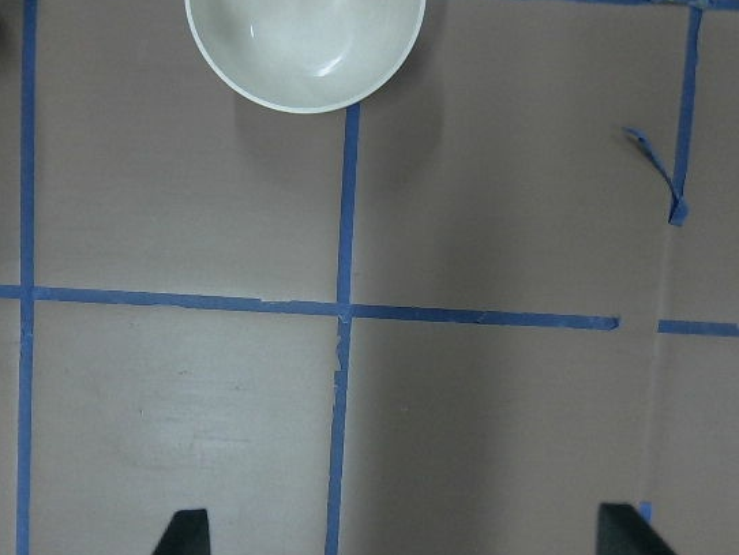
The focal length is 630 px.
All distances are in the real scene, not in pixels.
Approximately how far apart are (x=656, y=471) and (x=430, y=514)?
0.584ft

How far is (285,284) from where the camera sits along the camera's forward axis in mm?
478

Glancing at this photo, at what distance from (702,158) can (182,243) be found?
0.394m

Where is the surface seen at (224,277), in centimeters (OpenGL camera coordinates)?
(-11.0, 0.0, -47.7)

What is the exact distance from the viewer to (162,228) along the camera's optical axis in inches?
18.64

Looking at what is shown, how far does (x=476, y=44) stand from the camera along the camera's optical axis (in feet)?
1.545

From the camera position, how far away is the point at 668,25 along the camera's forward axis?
0.474 meters

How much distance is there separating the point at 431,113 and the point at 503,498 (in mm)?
299

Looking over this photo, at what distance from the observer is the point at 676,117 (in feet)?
1.566

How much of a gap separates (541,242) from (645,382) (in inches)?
5.29

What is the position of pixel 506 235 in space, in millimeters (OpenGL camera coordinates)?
(103, 32, -479)

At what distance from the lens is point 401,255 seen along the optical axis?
47.9 cm

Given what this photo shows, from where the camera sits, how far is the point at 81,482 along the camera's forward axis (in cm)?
48.3

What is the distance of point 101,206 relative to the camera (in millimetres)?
472

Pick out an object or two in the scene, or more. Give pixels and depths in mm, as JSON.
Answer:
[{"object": "white bowl", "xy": [304, 25], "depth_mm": 456}]
